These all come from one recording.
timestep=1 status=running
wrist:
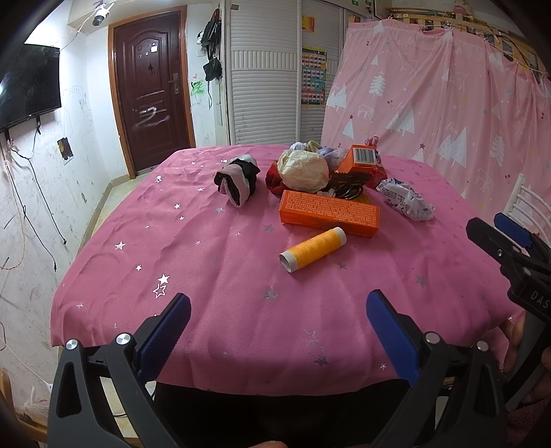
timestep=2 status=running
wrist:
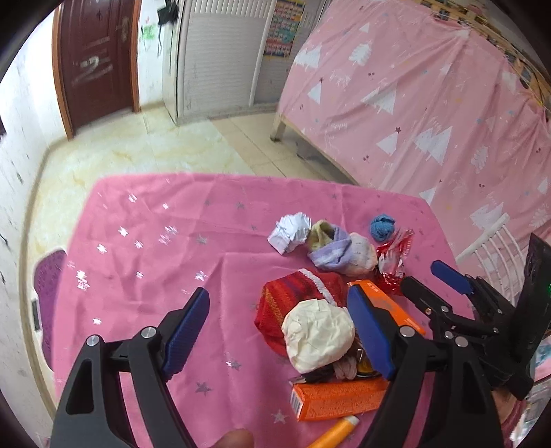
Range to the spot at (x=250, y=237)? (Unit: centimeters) 21.8cm
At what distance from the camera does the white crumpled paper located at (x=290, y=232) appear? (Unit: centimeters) 19.6cm
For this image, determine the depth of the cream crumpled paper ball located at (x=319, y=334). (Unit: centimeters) 12.6cm
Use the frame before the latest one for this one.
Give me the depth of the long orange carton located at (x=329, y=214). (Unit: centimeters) 18.1cm
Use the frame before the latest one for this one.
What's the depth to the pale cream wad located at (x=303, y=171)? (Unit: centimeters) 20.8cm
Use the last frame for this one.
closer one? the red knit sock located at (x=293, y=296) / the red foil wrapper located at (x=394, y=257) the red knit sock
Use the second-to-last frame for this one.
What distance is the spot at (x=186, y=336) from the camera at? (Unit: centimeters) 11.6cm
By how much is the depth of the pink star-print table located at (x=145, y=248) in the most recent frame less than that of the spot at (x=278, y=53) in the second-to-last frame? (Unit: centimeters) 127.2cm
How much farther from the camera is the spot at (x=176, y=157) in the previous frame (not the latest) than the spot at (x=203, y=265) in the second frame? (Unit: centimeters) 18.3cm
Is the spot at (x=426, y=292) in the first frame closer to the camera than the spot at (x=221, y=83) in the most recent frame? yes
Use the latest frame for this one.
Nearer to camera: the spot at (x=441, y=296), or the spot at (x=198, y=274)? the spot at (x=198, y=274)
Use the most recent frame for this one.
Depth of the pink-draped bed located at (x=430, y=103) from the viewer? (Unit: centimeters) 71.3cm
